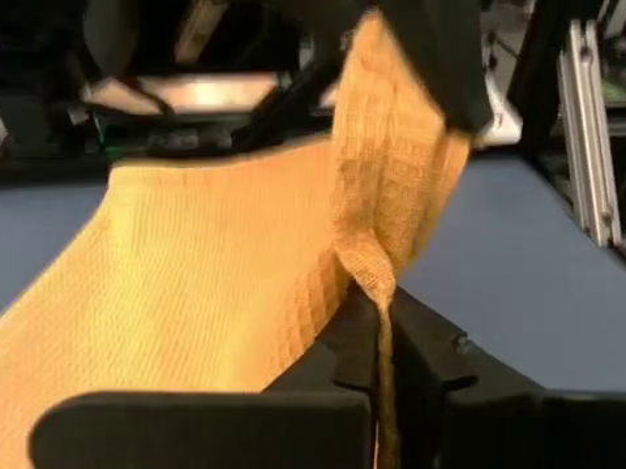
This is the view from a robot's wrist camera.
[request] From where this photo was taken, how far away is the surface at (63, 137)?
Options: 0.30 meters | 0.18 meters
[reply] 0.30 meters
[request] Work out how far the surface at (601, 189) is from the camera's viewpoint.
Options: 0.55 meters | 0.28 meters
[reply] 0.28 meters
[request] quick q: the surface at (227, 65) farther from cam than the surface at (481, 276)?
Options: Yes | No
[reply] No
[request] Is the camera closer to the surface at (594, 31) than to the surface at (236, 90)?
Options: No | Yes
[reply] Yes
[request] i need the depth for the surface at (30, 177)
Options: 0.30 meters | 0.13 meters | 0.47 meters | 0.20 meters
[reply] 0.30 meters
[request] Work out how far the surface at (63, 137) is from the surface at (227, 65).
Options: 1.59 meters | 0.37 meters | 0.18 meters | 0.77 meters
[reply] 0.18 meters
